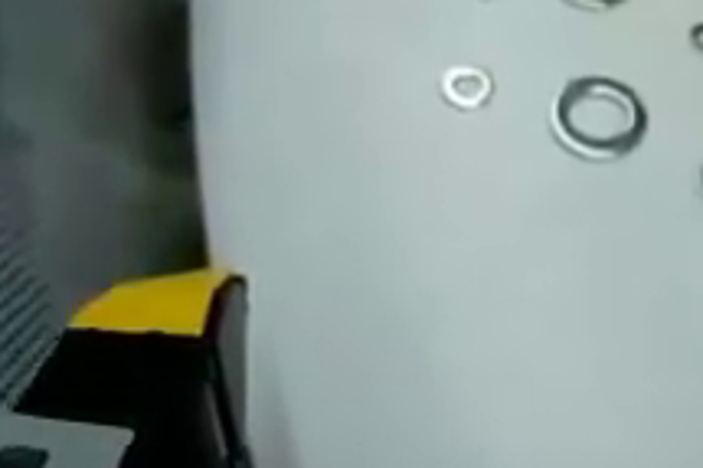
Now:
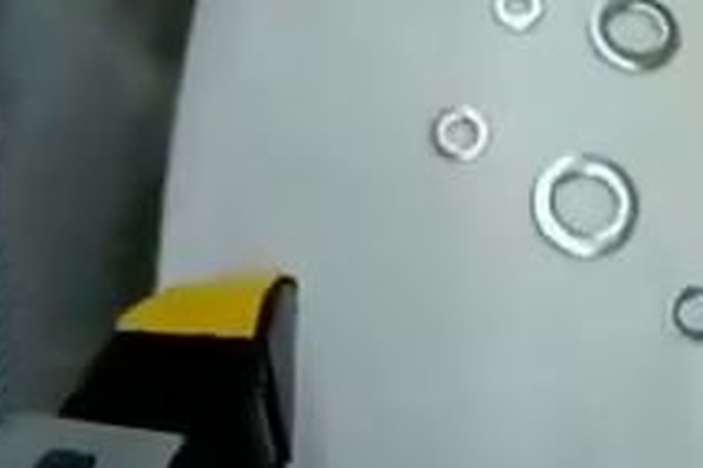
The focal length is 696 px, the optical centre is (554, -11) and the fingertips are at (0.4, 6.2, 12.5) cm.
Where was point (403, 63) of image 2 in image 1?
[398, 43]
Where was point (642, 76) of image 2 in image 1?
[609, 10]
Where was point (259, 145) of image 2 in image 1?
[286, 132]
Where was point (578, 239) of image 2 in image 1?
[597, 146]
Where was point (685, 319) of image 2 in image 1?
out of view
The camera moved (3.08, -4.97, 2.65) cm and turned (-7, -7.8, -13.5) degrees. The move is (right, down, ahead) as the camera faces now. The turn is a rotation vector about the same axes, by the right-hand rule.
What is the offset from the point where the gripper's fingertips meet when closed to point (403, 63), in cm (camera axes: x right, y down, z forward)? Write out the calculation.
Match in image 1: (398, 43)
Lens distortion: small
Corrected for the turn = (398, 43) rotated by (7, 7.8, 13.5) degrees = (496, -68)
Shift in y = -68 - 63 = -131 px
Pixels from centre = -68 - (-11) = -57 px
Depth = (focal length × move down - pixels from centre × move ahead) / shift = (696 × (-4.97) - (-57) × 2.65) / (-131) = (-3459.12 - (-151.05)) / (-131) = -3308.07 / (-131) = 25.3 cm
Right of the camera ≈ -5.6 cm
Down from the camera ≈ 2.8 cm
Offset = (right, down, depth) - fingertips = (-5.6, 2.8, 25.3) - (0.4, 6.2, 12.5) = (-6.0, -3.4, 12.8) cm
Between the fingers? no
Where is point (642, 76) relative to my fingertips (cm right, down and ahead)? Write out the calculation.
Match in image 1: (609, 10)
Lens distortion: small
Corrected for the turn = (609, 10) rotated by (7, 7.8, 13.5) degrees = (709, -51)
Shift in y = -51 - 76 = -127 px
Pixels from centre = -51 - (-11) = -40 px
Depth = (focal length × move down - pixels from centre × move ahead) / shift = (696 × (-4.97) - (-40) × 2.65) / (-127) = (-3459.12 - (-106)) / (-127) = -3353.12 / (-127) = 26.4 cm
Right of the camera = (x - centre x) × depth / focal length = (642 - 554) × 26.4 / 696 = 3.3 cm
Down from the camera = (y - centre y) × depth / focal length = (76 - (-11)) × 26.4 / 696 = 3.3 cm
Offset = (right, down, depth) - fingertips = (3.3, 3.3, 26.4) - (0.4, 6.2, 12.5) = (2.9, -2.9, 13.9) cm
Between the fingers? no
